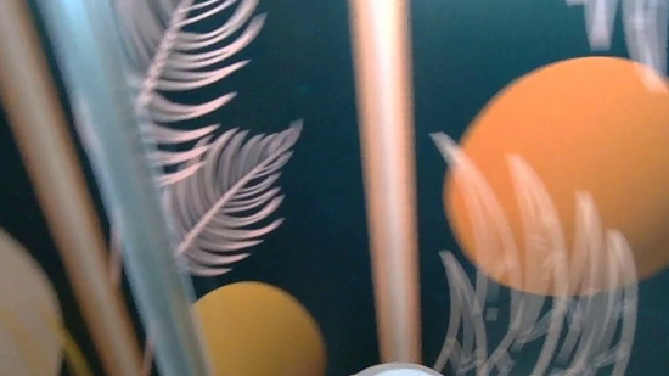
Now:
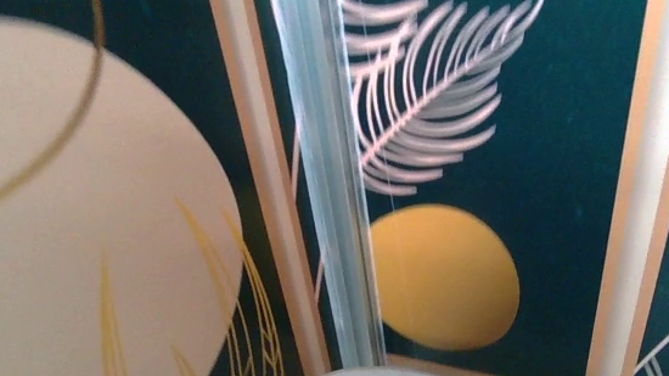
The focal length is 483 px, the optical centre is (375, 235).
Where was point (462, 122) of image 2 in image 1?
[256, 214]
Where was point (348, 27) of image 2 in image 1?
[154, 145]
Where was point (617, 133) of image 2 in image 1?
[366, 218]
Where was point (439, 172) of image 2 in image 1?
[245, 254]
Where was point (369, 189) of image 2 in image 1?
[189, 273]
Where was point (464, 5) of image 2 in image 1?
[246, 131]
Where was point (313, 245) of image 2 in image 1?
[140, 324]
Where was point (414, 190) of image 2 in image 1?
[227, 271]
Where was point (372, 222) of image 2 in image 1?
[197, 299]
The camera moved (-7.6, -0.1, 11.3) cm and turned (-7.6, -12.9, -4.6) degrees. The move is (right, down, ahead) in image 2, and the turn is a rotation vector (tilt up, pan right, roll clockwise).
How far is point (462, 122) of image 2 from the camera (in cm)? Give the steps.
Match in image 1: (256, 214)
Lens distortion: small
With the camera's turn undone = (256, 214) rotated by (7.6, 12.9, 4.6) degrees = (371, 145)
Disparity in x = 371 − 462 = -91 px
Pixels from centre = 371 − 375 = -4 px
Depth = (focal length × move right − pixels from centre × move ahead) ÷ disparity = (483 × (-7.6) − (-4) × 11.3) ÷ (-91) = (-3670.8 − (-45.2)) ÷ (-91) = -3625.6 ÷ (-91) = 39.8 cm
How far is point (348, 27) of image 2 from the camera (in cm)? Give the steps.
Match in image 1: (154, 145)
Lens distortion: small
With the camera's turn undone = (154, 145) rotated by (7.6, 12.9, 4.6) degrees = (280, 73)
Disparity in x = 280 − 348 = -68 px
Pixels from centre = 280 − 375 = -95 px
Depth = (focal length × move right − pixels from centre × move ahead) ÷ disparity = (483 × (-7.6) − (-95) × 11.3) ÷ (-68) = (-3670.8 − (-1073.5)) ÷ (-68) = -2597.3 ÷ (-68) = 38.2 cm
